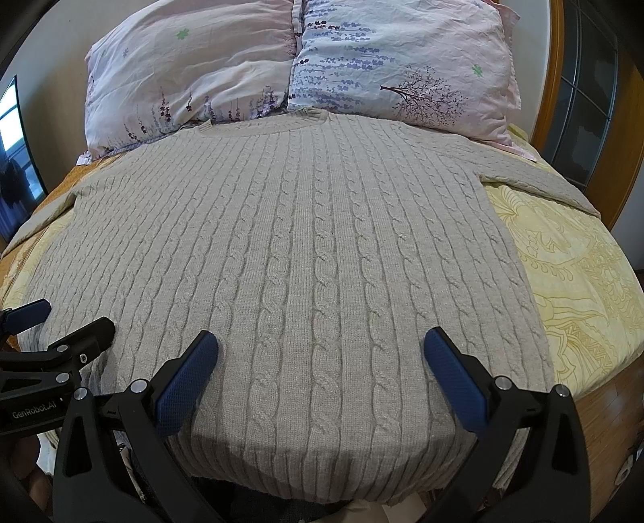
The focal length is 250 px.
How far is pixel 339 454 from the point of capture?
0.077m

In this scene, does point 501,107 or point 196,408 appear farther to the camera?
point 501,107

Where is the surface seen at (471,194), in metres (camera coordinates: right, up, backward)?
(0.138, 0.062, -0.192)

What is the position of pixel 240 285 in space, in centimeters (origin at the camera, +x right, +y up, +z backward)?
(-4.4, -1.3, -13.1)

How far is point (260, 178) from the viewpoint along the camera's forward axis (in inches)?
8.39

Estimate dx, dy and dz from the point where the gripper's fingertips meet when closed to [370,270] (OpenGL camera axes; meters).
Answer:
(0.026, 0.032, -0.008)

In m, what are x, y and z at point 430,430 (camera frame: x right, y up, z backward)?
(0.046, -0.071, -0.080)

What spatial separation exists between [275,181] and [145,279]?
0.134 m

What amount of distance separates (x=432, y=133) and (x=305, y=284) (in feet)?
1.061

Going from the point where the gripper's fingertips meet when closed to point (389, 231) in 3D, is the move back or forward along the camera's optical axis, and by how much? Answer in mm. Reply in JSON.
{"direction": "forward", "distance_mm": 31}

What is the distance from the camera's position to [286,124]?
0.323 m

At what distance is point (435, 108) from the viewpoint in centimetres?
30.5

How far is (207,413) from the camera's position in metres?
0.085

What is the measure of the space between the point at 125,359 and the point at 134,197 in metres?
0.194

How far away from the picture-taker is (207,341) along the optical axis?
0.320 ft

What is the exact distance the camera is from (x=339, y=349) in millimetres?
107

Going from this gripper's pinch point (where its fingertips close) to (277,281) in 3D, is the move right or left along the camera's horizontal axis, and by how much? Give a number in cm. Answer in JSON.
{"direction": "left", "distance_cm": 2.5}

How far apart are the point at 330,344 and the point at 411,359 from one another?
0.038 meters

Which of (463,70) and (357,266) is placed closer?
(357,266)

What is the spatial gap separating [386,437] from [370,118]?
38.3 centimetres

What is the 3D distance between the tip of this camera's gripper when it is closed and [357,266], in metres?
0.040

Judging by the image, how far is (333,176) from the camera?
21.1 centimetres

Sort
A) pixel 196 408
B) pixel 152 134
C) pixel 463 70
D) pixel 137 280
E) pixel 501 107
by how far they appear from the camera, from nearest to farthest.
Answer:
1. pixel 196 408
2. pixel 137 280
3. pixel 463 70
4. pixel 501 107
5. pixel 152 134

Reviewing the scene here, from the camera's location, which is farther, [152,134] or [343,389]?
[152,134]

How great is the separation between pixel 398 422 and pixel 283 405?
0.049 metres

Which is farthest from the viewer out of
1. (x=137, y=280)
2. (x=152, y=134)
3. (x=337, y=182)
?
(x=152, y=134)

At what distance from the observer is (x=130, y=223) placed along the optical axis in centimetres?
17.6
